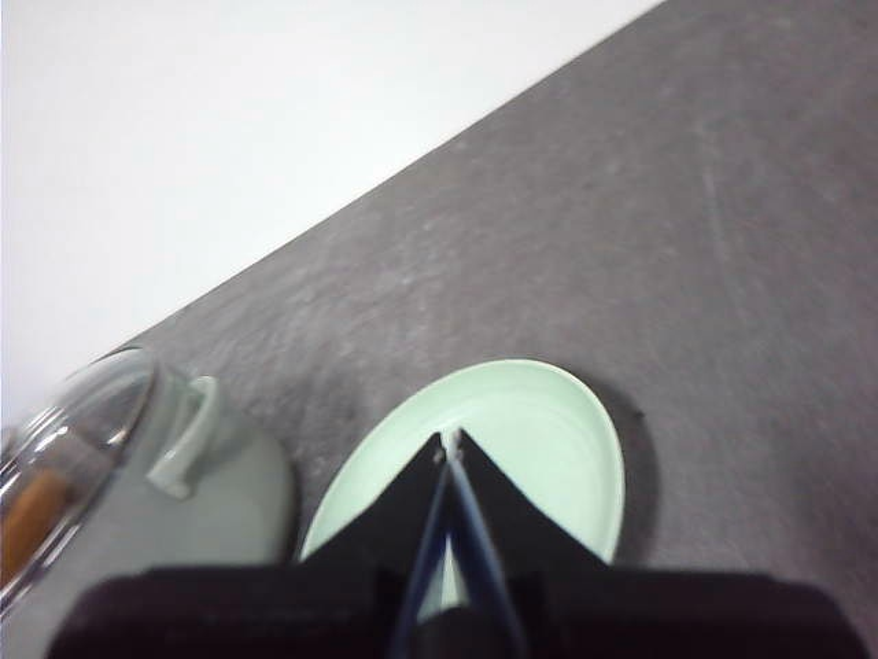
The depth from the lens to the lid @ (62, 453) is 0.463 m.
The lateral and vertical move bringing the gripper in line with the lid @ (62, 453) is 0.288 m left and 0.182 m down.
